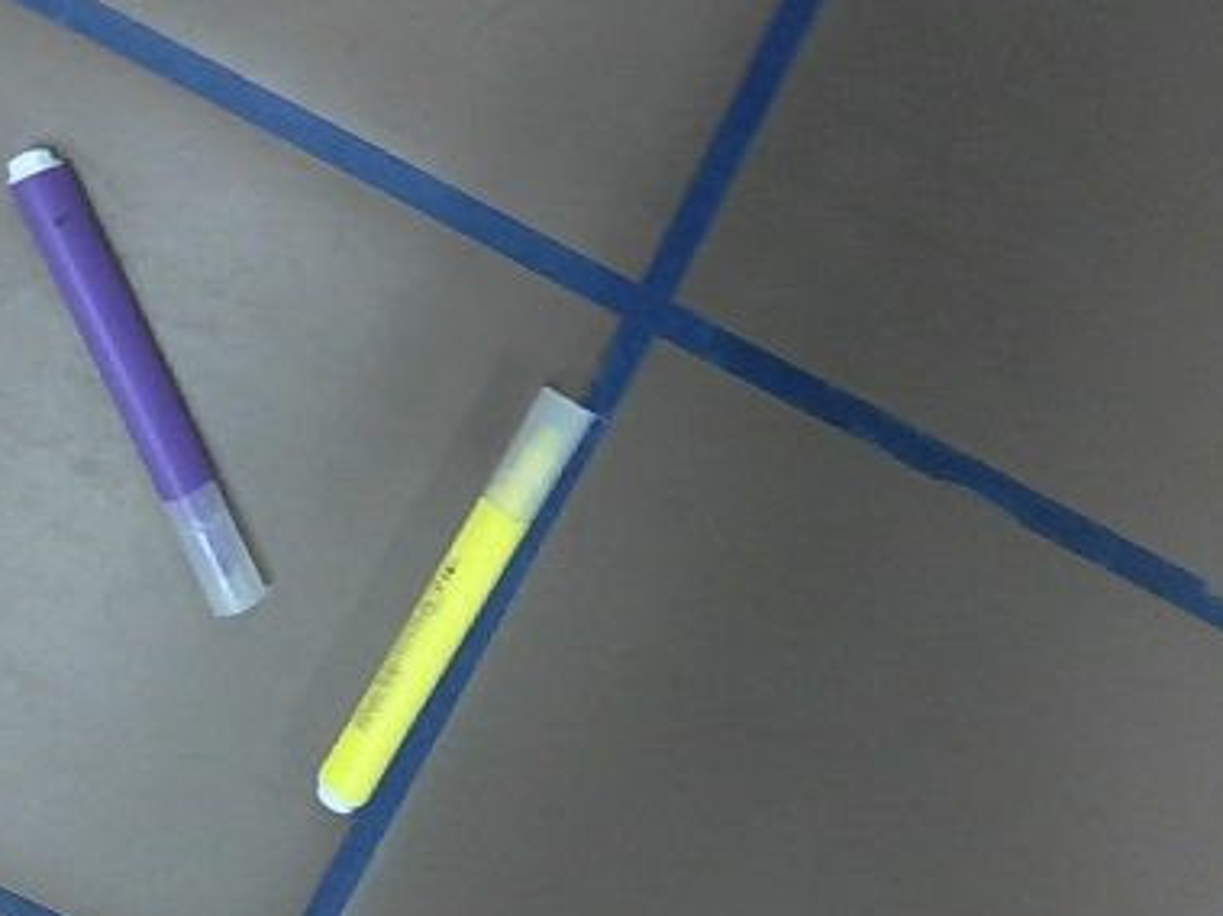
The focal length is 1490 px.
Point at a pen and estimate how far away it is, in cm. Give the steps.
Position in the image: (50, 198)
Endpoints: (27, 150), (247, 609)
Apparent size = √((247 - 27)² + (609 - 150)²) = 509 px
Real size ≈ 13.2 cm
Depth = focal length × real size / apparent size = 1490 × 13.2 / 509 = 38.6 cm
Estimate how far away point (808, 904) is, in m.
0.419
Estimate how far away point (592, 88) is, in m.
0.379
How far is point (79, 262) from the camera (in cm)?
38.0
